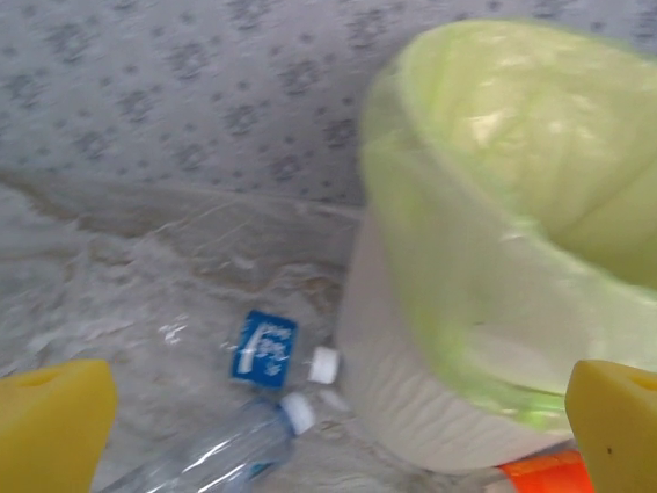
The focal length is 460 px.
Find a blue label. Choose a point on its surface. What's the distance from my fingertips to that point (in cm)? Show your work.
Where the fingertips would meet: pixel (339, 386), depth ≈ 9.3 cm
Blue label: pixel (264, 346), depth ≈ 38.2 cm
Ahead = object depth − fingertip depth = 38.2 − 9.3 = 28.9 cm
Right of the fingertips ≈ -5.9 cm
Down from the fingertips ≈ 7.5 cm
Straight-line distance = √(ahead² + right² + down²) = √(28.9² + (-5.9)² + 7.5²) = 30.4 cm
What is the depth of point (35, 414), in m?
0.071
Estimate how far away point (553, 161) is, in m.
0.411
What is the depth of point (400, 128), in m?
0.227
